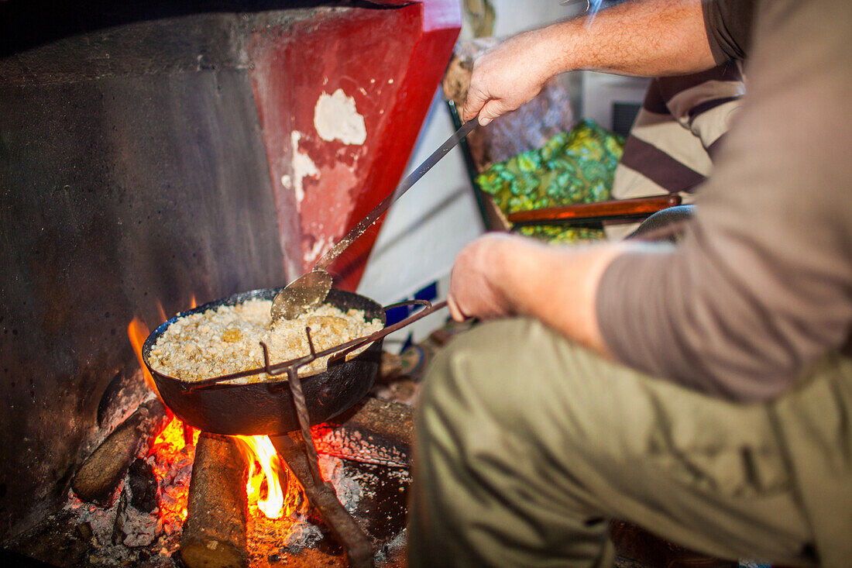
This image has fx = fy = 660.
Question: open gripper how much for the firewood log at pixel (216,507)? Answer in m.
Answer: 0.078 meters

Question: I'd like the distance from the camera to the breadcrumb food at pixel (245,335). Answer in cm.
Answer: 93.7 centimeters

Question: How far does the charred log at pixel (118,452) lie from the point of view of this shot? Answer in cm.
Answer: 93.9 centimeters

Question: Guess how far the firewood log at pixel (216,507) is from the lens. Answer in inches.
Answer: 34.2 inches

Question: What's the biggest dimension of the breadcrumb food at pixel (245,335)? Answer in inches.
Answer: 12.8 inches

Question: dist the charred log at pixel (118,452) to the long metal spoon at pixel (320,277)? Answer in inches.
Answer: 14.9 inches

